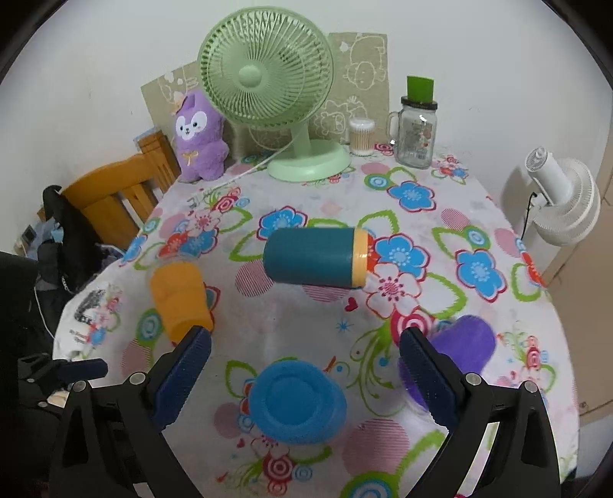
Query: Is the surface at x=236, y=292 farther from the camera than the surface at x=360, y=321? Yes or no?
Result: Yes.
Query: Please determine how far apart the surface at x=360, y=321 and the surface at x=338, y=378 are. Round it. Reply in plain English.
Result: 0.06 m
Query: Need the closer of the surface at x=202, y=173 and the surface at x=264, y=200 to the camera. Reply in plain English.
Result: The closer one is the surface at x=264, y=200.
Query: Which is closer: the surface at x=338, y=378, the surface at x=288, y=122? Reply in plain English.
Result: The closer one is the surface at x=338, y=378.
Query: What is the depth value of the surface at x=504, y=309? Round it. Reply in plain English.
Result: Its depth is about 0.20 m.
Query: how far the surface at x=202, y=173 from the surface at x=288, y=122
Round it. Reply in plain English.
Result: approx 0.26 m
